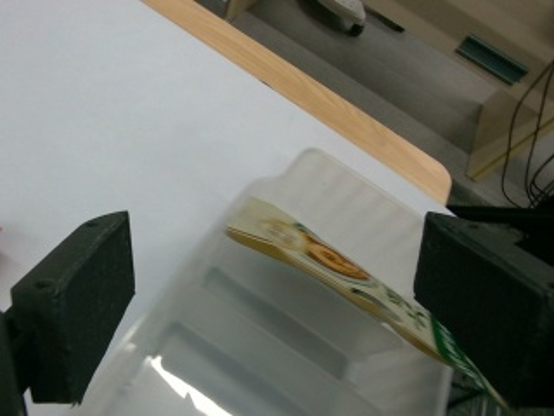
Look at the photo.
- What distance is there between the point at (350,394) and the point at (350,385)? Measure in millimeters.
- 6 millimeters
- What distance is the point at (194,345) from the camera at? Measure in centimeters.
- 24.1 centimeters
